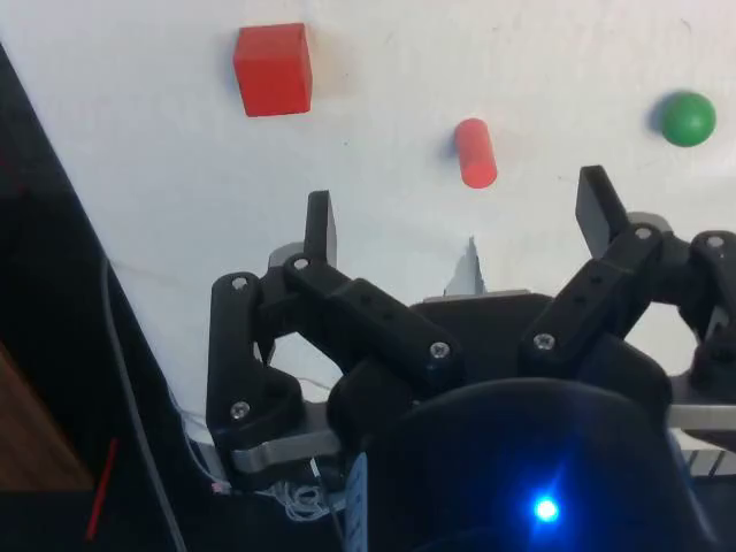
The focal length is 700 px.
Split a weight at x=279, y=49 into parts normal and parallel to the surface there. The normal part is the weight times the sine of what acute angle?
3°
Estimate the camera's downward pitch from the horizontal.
44°
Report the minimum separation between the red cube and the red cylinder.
129 millimeters
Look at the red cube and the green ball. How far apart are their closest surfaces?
289 millimeters
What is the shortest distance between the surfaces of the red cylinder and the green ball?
142 millimeters
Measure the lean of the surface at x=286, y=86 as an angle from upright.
86°
